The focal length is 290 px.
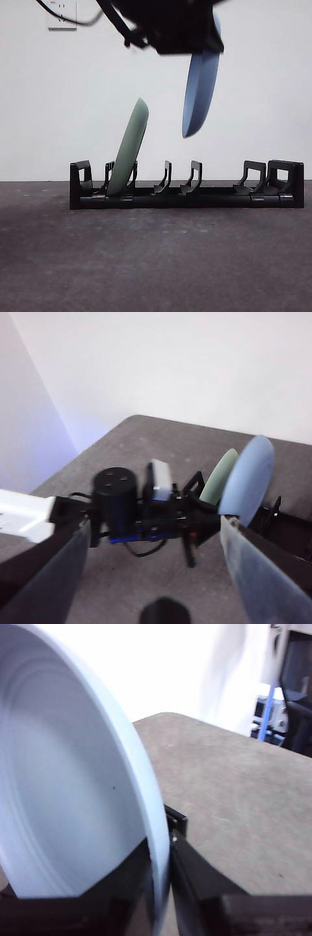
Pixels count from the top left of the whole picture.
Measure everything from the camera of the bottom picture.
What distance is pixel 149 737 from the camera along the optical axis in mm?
774

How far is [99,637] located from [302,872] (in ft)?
2.090

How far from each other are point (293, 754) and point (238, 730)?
767 millimetres

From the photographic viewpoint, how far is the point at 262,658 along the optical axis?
132.4 centimetres

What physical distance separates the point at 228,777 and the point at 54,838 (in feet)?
1.546

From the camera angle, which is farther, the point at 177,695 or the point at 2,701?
the point at 177,695

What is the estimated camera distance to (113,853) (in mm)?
170

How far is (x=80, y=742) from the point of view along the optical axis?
0.162m

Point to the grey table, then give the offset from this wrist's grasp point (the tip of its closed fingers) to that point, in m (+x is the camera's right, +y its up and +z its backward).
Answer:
[263, 793], offset (0.205, 0.001, -0.434)

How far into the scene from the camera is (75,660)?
0.332ft

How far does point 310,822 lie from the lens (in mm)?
495

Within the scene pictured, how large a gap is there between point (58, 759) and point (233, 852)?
1.097 feet

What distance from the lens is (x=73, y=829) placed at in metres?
0.188

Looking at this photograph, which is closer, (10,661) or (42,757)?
(10,661)

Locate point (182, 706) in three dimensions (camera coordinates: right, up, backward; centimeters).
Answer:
(9.4, 25.5, -102.5)

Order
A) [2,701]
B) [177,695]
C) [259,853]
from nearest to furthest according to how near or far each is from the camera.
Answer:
[2,701] → [259,853] → [177,695]

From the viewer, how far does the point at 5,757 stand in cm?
20.5

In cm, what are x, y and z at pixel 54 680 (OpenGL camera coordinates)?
(-5.1, 5.1, -15.1)
